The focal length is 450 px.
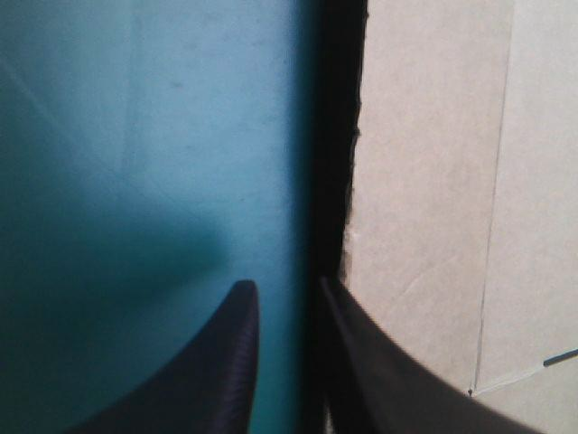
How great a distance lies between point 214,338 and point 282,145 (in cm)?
7.5

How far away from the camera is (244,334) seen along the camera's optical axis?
9.1cm

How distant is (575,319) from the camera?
25.7cm

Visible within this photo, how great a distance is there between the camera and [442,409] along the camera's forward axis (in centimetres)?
6.4

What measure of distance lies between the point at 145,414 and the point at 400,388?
1.48 inches

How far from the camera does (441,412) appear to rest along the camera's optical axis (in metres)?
0.062

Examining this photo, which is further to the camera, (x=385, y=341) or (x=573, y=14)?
(x=573, y=14)

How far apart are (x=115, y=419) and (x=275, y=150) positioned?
0.317 ft

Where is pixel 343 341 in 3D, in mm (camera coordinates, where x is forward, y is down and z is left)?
(86, 28, -11)

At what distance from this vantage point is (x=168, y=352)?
0.448 ft

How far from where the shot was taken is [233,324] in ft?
0.300

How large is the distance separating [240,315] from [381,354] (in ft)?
0.101

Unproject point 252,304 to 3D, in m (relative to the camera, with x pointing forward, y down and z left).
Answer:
(0.102, 0.025, 0.008)

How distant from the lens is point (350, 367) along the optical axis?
0.259ft

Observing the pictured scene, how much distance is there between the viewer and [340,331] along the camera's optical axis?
8.9 cm

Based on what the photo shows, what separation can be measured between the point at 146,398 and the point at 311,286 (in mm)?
98

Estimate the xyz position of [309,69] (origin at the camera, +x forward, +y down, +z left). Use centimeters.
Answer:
(14.6, -4.1, -0.8)

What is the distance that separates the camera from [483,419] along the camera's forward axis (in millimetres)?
60
